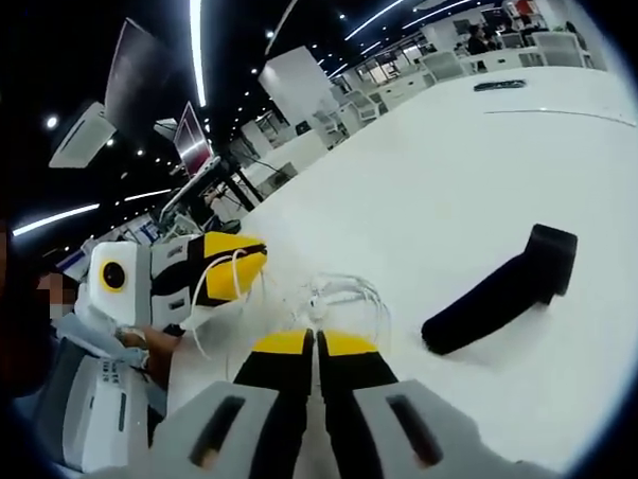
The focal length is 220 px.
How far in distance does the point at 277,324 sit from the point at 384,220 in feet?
0.434

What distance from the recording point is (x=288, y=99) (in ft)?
13.529

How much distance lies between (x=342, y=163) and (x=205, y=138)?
0.520 meters

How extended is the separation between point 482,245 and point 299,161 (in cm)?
210.3

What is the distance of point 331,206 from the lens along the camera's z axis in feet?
0.978

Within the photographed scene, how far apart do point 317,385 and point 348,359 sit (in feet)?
0.154

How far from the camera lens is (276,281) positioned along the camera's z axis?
22.9 cm

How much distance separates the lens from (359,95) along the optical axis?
2.764 meters

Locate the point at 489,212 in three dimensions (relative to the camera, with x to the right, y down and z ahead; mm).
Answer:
(125, -19, 129)

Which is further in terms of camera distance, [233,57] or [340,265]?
[233,57]

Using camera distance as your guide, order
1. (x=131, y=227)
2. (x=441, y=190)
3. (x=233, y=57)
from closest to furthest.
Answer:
1. (x=441, y=190)
2. (x=233, y=57)
3. (x=131, y=227)

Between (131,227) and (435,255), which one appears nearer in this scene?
(435,255)

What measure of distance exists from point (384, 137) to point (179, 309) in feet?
1.526

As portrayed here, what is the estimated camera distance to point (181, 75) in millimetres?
2442

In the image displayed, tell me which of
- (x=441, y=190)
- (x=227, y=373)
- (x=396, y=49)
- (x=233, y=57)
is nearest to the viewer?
(x=227, y=373)

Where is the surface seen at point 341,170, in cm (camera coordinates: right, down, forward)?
(4.3, -12.9, 40.2)

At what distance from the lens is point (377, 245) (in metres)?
0.181

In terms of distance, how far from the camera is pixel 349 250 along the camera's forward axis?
0.198 meters

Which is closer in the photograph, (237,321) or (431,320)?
(431,320)

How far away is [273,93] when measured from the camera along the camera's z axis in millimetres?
4326

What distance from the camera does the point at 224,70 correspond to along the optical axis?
322.6 centimetres

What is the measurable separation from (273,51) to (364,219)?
540.0cm

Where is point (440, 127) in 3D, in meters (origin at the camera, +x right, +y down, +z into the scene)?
(0.204, -0.186, 0.301)
